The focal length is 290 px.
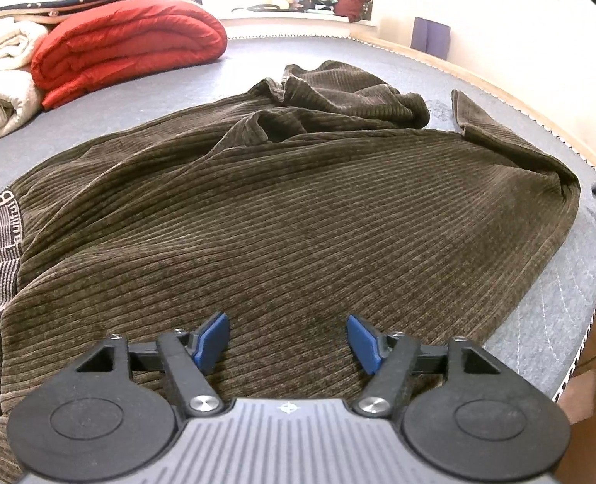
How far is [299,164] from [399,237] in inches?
4.38

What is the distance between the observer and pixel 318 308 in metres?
0.17

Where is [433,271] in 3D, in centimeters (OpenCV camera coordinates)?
(9.8, 2.1, 19.2)

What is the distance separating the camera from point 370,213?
0.23 m

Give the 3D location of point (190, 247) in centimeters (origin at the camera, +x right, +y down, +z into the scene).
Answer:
(-7.3, 0.3, 18.9)

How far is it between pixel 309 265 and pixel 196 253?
0.07m

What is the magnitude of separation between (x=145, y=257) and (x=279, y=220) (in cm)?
10.0

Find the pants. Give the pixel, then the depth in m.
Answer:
(299, 209), 0.226 m

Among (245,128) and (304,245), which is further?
(245,128)

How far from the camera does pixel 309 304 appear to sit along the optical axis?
169mm

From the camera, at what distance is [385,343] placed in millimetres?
100

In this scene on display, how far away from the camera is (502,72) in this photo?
98.5 centimetres

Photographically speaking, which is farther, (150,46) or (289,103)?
(150,46)

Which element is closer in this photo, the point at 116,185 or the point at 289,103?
the point at 116,185

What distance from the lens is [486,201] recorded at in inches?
10.12

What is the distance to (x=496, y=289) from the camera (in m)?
0.18

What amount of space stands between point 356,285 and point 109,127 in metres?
0.46

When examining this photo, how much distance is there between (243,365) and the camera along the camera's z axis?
5.53 inches
